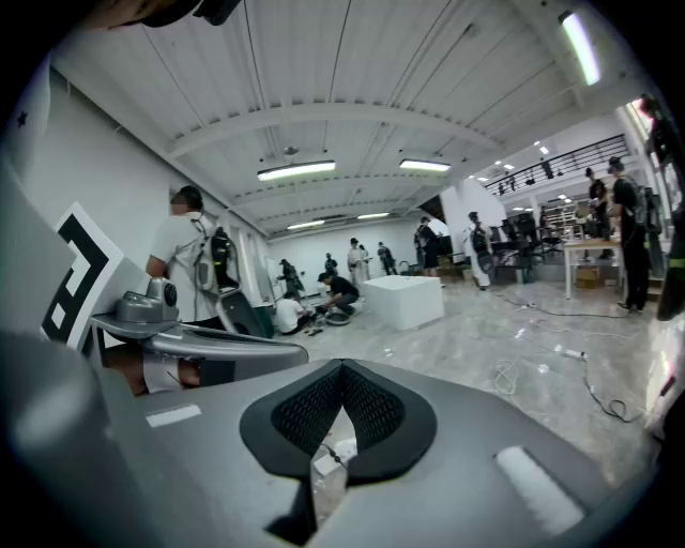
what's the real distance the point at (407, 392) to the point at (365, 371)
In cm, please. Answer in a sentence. My estimate is 2.8 centimetres.
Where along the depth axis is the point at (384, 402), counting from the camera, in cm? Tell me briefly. About 6.6 centimetres from the camera.
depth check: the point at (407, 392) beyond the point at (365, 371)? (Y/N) N
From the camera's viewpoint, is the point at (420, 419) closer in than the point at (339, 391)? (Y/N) Y
